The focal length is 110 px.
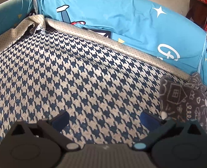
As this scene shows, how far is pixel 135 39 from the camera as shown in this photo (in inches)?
12.61

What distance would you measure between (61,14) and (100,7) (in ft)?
0.54

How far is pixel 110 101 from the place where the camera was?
227mm

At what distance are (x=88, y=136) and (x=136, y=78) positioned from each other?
0.563ft

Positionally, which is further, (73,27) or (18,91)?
(73,27)

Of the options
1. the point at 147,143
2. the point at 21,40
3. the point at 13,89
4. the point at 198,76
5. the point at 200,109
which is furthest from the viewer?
the point at 21,40

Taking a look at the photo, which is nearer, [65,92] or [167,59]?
[65,92]

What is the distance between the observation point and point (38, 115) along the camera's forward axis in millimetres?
185

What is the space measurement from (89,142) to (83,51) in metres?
0.23

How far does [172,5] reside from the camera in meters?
0.85

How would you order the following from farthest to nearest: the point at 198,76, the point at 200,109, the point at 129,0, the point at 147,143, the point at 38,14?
the point at 38,14 → the point at 129,0 → the point at 198,76 → the point at 200,109 → the point at 147,143

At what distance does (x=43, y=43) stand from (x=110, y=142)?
0.32 m

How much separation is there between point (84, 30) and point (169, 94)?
30.9 cm

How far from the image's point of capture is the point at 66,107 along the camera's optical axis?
20.6 centimetres

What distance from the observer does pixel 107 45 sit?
12.91 inches

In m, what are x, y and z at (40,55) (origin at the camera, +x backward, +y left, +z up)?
(-0.271, 0.173, 0.080)

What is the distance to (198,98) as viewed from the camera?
17.3cm

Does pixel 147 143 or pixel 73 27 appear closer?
pixel 147 143

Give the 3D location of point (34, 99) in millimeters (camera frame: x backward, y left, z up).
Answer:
(-202, 140, -31)

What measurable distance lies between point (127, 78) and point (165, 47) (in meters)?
0.17

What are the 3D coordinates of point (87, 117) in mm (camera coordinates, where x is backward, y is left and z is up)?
(-202, 30, -60)

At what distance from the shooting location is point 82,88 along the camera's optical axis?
236mm

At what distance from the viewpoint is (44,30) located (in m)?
0.32
